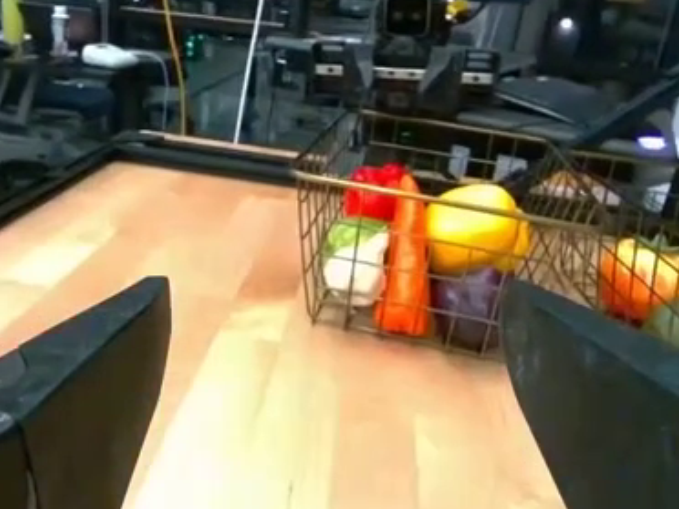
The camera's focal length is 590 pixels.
I need to move sideways to line up with the orange carrot, and the move is 3.0 inches to the right.
The camera sees the orange carrot at a depth of 17.1 inches.
